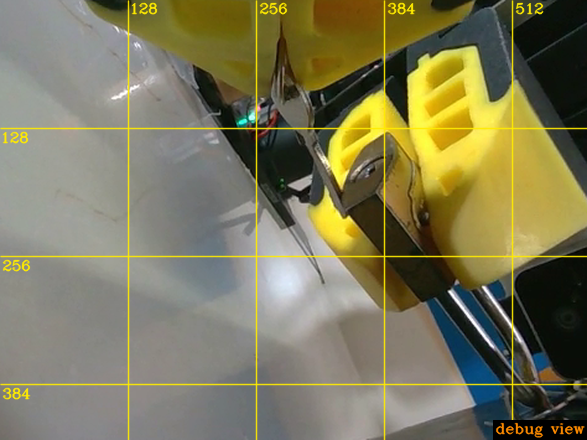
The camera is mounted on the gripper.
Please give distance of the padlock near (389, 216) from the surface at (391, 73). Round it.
~0.08 meters
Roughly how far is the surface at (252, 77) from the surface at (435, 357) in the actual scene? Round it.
~0.65 meters
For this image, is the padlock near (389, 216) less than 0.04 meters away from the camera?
nope
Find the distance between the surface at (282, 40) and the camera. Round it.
~0.07 meters
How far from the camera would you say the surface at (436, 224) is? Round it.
~0.09 meters
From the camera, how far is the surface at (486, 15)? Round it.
~0.12 meters
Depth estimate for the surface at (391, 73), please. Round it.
~0.15 meters
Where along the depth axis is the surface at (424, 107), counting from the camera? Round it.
~0.11 meters
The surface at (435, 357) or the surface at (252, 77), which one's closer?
the surface at (252, 77)
